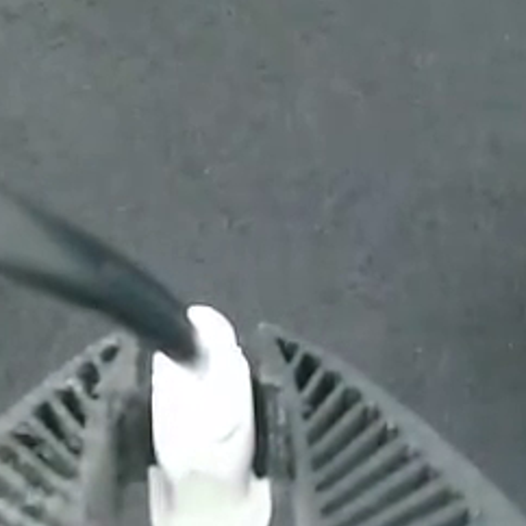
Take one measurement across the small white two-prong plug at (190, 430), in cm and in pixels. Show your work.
Real size ≈ 1.2 cm
Opposite edges: (152, 434), (256, 425)
Size in the image = sqrt((256 - 152)^2 + (434 - 425)^2) = 104 px
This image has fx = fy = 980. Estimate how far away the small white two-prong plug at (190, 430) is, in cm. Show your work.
Distance from the camera = focal length * real size / size in the image = 980 * 1.2 / 104 = 11.3 cm
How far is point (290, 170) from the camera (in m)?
0.255
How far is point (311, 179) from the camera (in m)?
0.254
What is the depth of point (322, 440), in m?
0.108
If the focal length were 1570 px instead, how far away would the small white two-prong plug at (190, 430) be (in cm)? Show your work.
Distance from the camera = focal length * real size / size in the image = 1570 * 1.2 / 104 = 18.1 cm
